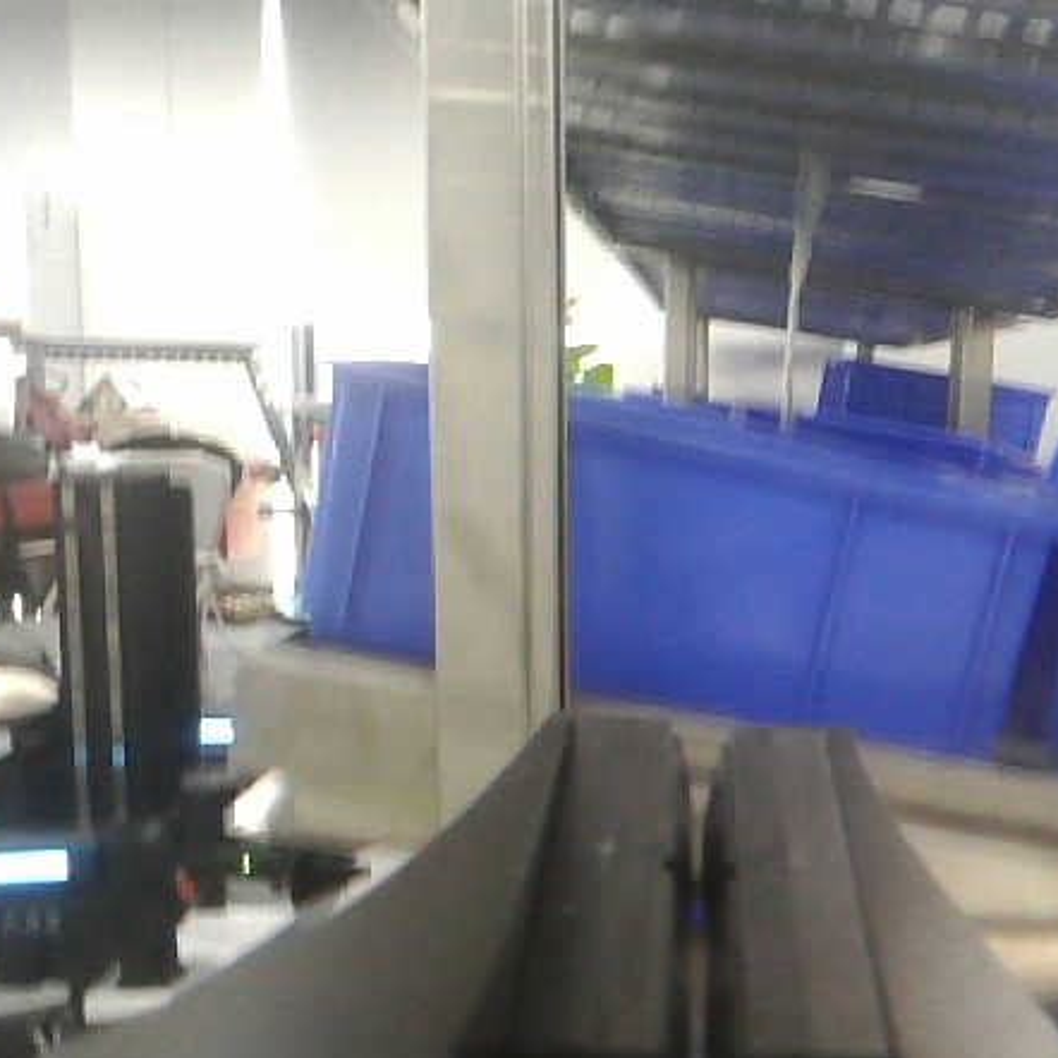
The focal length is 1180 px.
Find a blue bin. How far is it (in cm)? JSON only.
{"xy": [369, 592], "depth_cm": 69.3}
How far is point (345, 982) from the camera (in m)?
0.07
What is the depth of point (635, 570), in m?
0.71
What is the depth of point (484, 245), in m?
0.57
